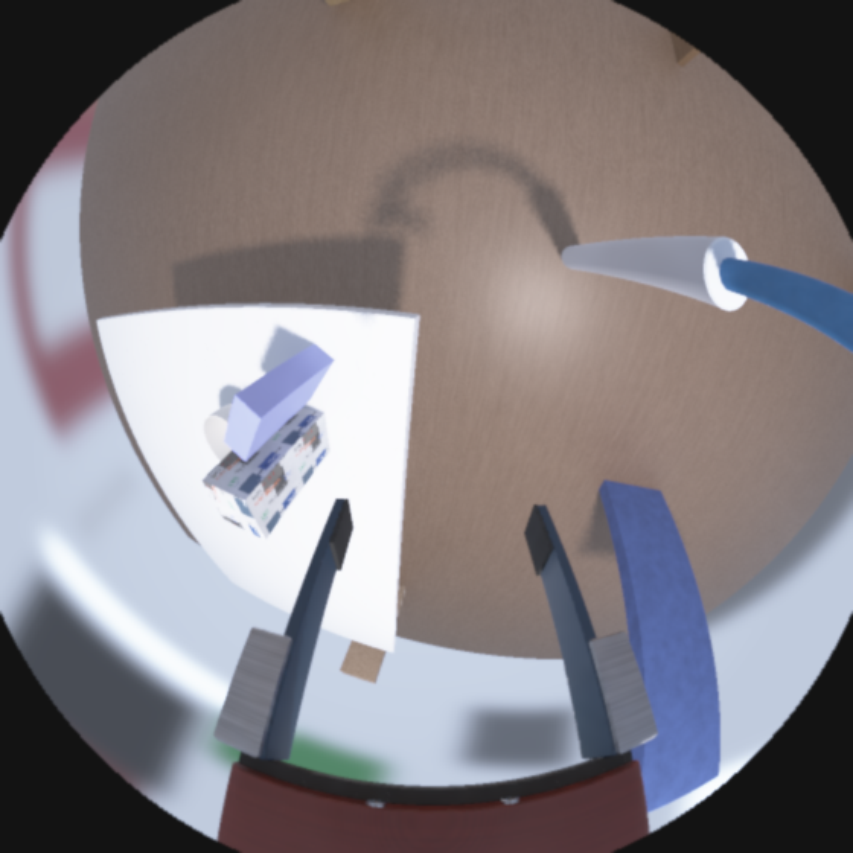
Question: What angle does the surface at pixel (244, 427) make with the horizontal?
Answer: 0°

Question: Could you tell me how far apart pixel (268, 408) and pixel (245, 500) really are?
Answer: 4.3 inches

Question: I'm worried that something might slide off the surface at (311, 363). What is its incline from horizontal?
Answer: 90°

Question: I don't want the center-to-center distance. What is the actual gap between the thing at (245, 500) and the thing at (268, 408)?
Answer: 0.7 inches

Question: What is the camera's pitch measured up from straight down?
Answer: 35°

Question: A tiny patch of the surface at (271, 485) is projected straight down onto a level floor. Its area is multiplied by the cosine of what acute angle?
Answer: 90°

